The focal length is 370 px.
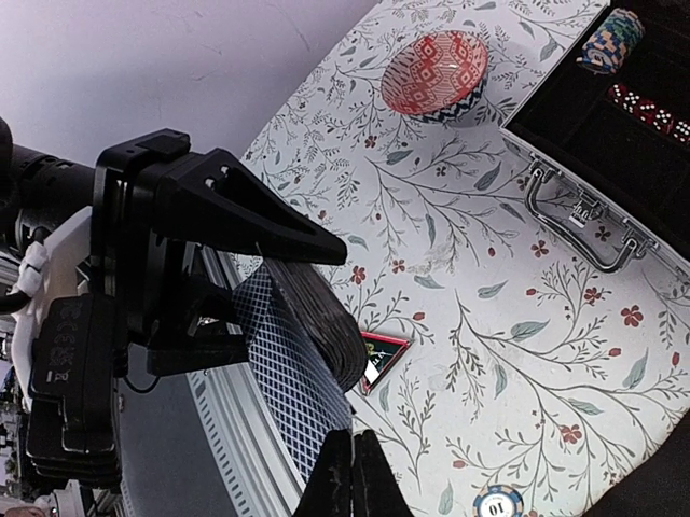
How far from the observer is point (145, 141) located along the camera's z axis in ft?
0.425

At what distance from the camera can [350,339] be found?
126 mm

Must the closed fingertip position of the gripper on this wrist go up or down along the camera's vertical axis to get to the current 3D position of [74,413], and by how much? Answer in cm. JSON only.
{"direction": "up", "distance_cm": 1.9}

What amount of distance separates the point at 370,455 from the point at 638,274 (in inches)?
10.00

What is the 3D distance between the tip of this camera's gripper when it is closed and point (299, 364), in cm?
4.1

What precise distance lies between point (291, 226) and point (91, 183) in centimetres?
9.3

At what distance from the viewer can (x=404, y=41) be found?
448 millimetres

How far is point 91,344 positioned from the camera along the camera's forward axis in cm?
7.7

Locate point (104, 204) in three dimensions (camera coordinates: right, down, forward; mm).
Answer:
(-88, -19, 112)

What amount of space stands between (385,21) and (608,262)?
1.561 ft

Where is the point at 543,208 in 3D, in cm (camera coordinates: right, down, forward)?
(16.5, -4.0, 27.6)

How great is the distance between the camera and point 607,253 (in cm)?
23.3

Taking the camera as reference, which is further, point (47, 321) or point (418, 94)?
point (418, 94)

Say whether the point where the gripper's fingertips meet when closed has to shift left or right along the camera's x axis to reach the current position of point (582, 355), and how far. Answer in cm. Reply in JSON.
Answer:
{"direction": "right", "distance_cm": 17.1}

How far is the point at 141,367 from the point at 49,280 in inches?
24.81

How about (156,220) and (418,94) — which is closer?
(156,220)

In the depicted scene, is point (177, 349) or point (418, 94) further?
point (418, 94)

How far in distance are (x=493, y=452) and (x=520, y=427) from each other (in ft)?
0.096

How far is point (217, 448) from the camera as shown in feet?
1.362

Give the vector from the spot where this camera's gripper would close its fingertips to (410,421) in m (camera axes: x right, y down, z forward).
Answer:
(0.053, 0.088, 0.196)

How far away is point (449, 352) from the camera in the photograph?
290 millimetres

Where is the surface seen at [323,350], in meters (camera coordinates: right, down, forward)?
(-0.008, 0.031, 0.120)

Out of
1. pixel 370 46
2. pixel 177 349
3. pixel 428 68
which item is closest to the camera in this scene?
pixel 177 349

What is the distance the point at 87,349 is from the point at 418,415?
0.270m

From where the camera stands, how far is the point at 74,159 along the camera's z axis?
50.1 centimetres

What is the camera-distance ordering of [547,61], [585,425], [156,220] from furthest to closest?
1. [547,61]
2. [585,425]
3. [156,220]

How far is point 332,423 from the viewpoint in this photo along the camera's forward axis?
0.346ft
